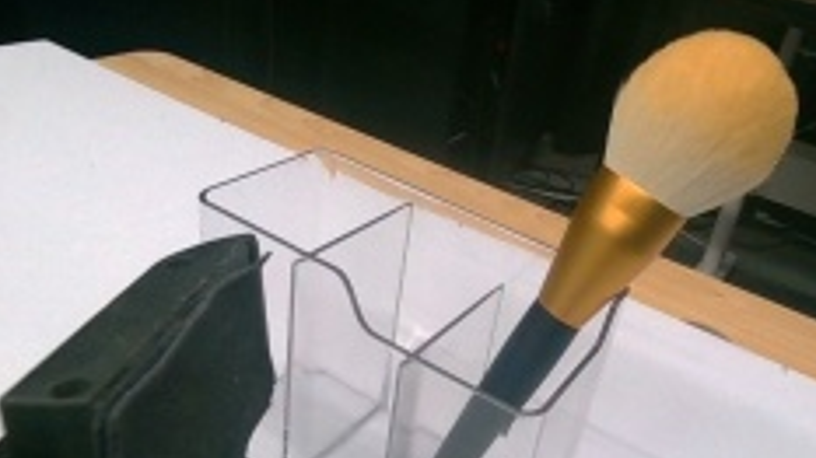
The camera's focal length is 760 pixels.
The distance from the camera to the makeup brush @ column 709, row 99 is 205 millimeters.
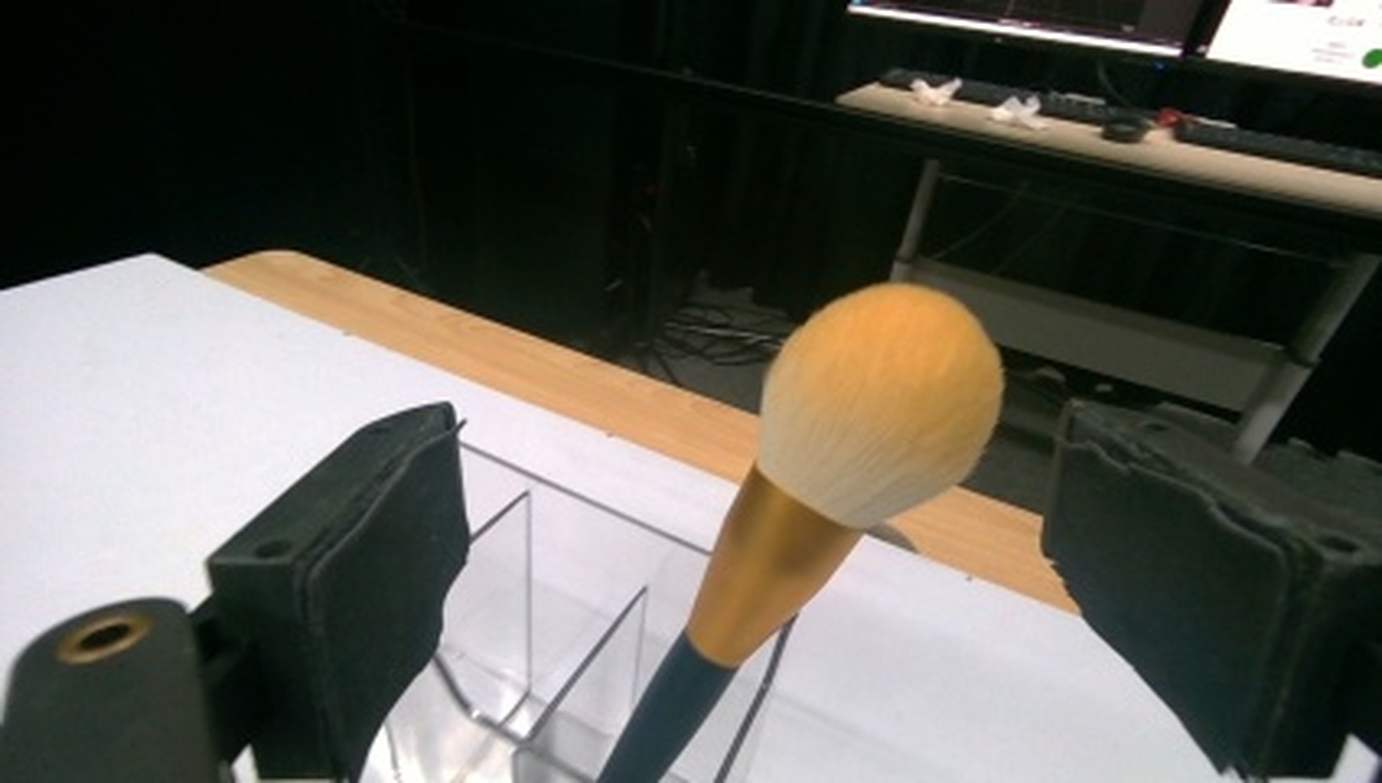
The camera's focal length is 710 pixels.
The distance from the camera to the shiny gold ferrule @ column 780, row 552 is 157 millimeters.
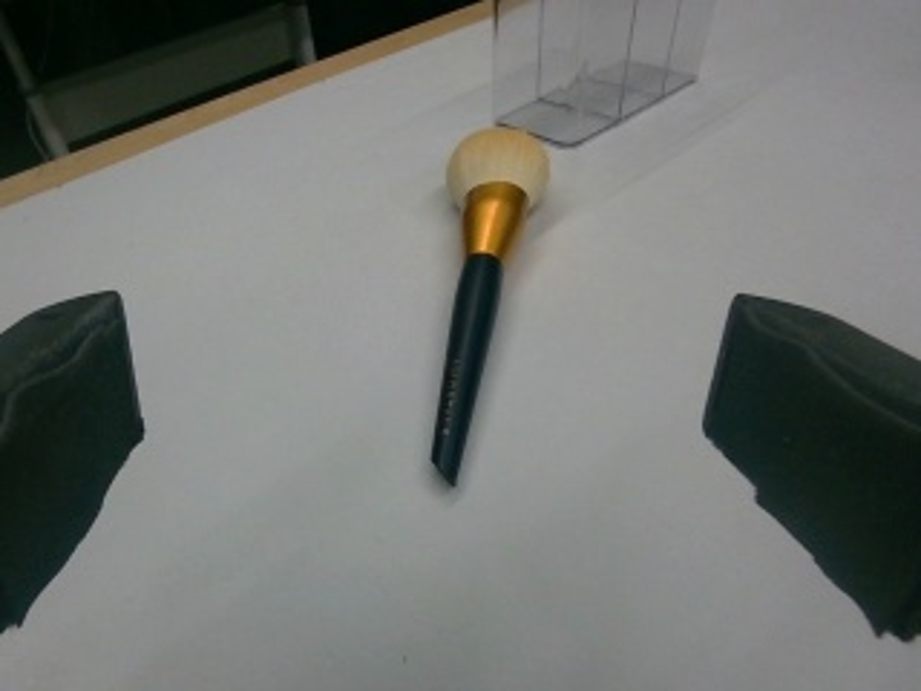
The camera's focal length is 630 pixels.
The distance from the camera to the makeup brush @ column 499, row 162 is 277 millimeters.
